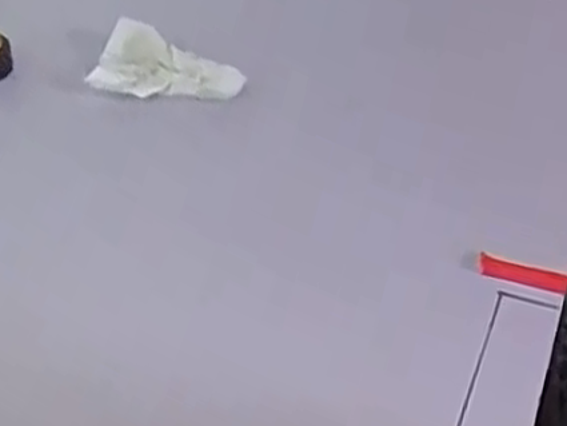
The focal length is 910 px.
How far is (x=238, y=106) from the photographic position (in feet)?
1.905

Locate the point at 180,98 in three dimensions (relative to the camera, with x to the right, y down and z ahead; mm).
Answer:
(-66, -73, 582)

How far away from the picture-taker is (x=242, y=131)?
582 mm

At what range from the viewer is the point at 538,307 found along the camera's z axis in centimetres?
43.6

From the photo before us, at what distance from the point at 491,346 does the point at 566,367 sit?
82.4 cm

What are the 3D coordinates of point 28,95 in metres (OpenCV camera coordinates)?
(-0.166, -0.077, 0.598)

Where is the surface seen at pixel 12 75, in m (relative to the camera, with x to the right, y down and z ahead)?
(-0.180, -0.092, 0.611)

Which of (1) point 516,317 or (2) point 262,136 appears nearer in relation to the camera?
(1) point 516,317

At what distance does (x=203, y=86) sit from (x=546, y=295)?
0.262 metres

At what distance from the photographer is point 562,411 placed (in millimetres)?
1169

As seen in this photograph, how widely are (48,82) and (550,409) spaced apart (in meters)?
0.834

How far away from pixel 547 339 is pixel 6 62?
1.289 feet

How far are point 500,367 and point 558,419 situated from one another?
79.9 centimetres

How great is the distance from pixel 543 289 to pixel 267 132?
220 mm

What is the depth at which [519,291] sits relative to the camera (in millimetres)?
443

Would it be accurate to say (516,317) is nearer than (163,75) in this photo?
Yes

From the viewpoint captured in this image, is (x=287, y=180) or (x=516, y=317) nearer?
(x=516, y=317)

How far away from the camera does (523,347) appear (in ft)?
1.422

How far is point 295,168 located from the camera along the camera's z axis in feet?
1.963

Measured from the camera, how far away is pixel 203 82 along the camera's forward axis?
0.588 m

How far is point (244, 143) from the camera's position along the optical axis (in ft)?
1.904
